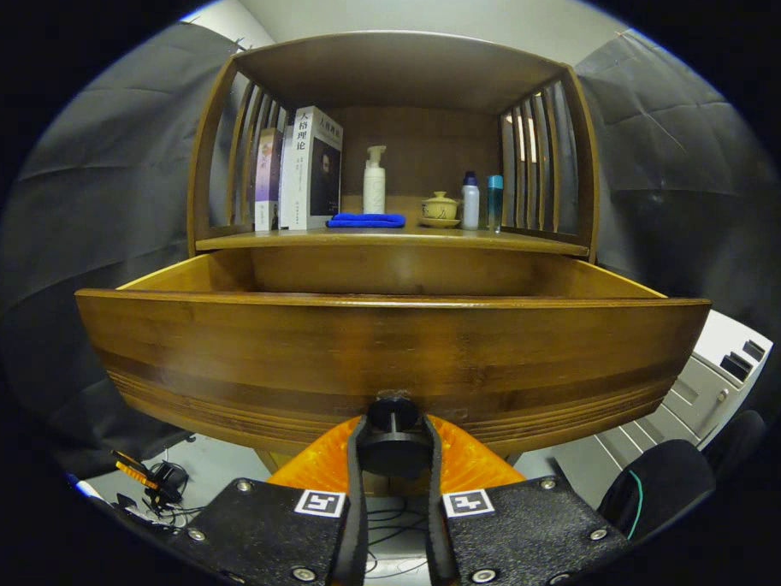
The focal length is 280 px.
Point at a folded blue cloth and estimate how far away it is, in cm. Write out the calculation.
Position in the image: (367, 221)
Opposite edges: (329, 220), (405, 220)
Size in pixels = 405 - 329 = 76 px
Actual size ~ 13.9 cm
Depth = focal length * actual size / size in pixels = 280 * 13.9 / 76 = 51.2 cm
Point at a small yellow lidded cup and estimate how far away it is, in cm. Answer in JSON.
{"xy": [440, 208], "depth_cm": 50.0}
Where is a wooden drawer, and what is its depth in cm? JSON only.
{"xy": [392, 353], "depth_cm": 14.2}
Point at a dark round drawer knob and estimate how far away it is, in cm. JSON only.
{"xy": [392, 416], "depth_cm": 13.8}
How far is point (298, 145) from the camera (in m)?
0.378
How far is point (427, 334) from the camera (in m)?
0.139
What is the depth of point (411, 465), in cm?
11.8
